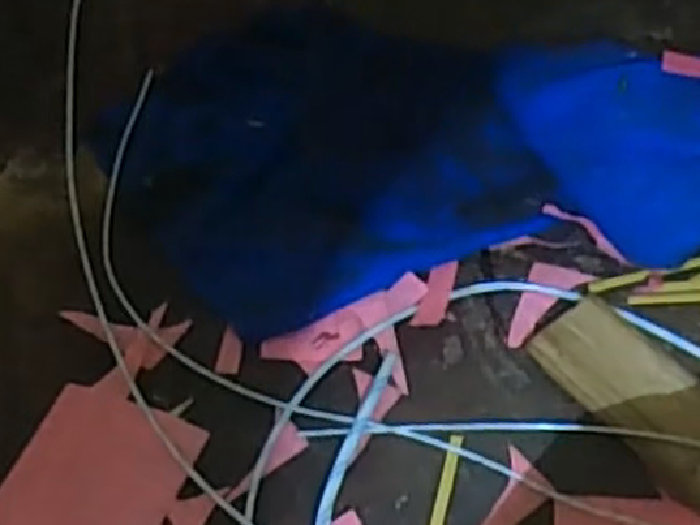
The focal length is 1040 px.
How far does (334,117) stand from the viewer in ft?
1.849

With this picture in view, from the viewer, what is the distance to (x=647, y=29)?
626mm

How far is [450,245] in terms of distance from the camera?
0.512 meters

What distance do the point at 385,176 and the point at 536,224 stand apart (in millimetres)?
80

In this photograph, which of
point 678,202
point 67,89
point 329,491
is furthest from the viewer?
point 67,89

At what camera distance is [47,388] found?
18.77 inches

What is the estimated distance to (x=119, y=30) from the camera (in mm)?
624

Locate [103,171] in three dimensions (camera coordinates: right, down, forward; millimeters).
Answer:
(-133, -49, 556)

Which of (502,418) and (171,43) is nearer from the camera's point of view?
(502,418)

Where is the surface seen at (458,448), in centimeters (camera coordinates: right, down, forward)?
(4.7, 8.1, 45.3)

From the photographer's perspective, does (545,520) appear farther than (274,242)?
No

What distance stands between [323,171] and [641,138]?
158mm

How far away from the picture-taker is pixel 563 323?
1.568 ft

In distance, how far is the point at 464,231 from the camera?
1.685ft

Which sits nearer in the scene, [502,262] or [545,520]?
[545,520]

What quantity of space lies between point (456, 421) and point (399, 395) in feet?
0.092

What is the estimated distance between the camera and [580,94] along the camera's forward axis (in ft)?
1.684

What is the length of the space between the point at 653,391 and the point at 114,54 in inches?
14.24

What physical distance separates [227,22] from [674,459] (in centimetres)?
36.2

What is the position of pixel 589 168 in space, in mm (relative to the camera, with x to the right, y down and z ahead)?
(113, -44, 498)

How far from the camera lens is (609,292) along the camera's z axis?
50.3cm

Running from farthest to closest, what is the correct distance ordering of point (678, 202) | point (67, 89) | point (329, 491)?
point (67, 89) → point (678, 202) → point (329, 491)

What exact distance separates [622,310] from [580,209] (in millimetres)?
52
